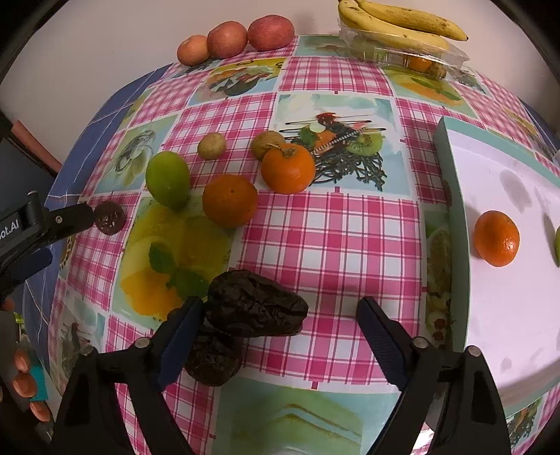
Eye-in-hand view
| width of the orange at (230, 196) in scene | 4 cm |
